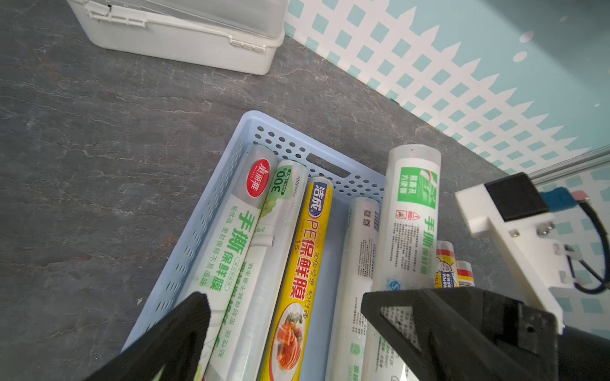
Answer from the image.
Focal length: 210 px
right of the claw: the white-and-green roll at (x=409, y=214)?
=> Yes
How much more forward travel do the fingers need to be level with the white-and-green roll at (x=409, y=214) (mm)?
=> 86
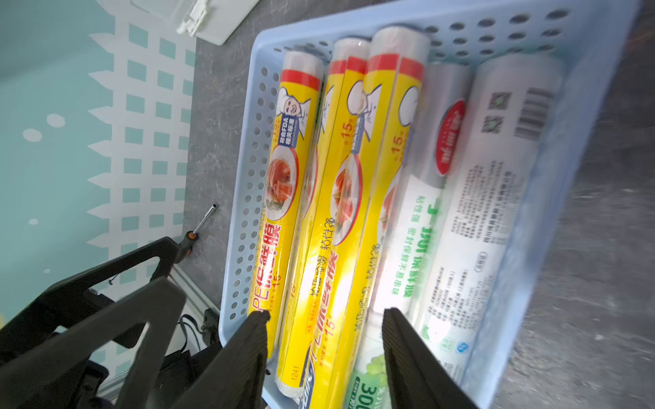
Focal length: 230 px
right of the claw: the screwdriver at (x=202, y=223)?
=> No
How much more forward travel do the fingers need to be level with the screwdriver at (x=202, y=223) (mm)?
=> 335
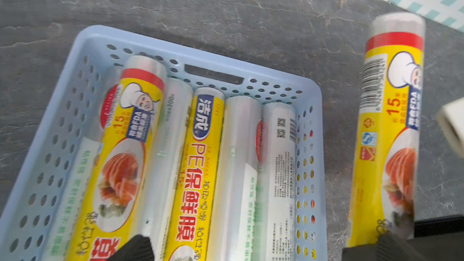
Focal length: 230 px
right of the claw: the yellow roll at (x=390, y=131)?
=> Yes
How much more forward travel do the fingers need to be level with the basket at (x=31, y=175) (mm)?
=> 74
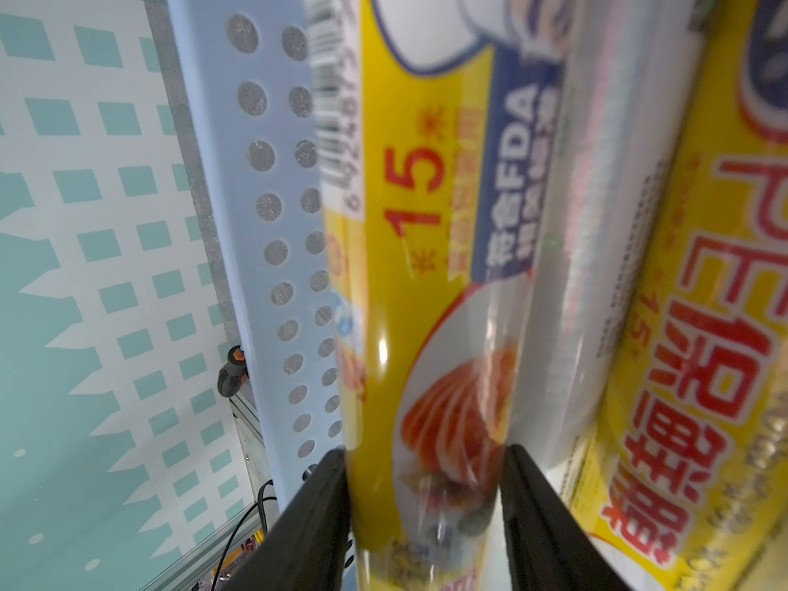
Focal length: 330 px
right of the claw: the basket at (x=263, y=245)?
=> No
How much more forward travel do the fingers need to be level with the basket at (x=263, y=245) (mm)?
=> 47
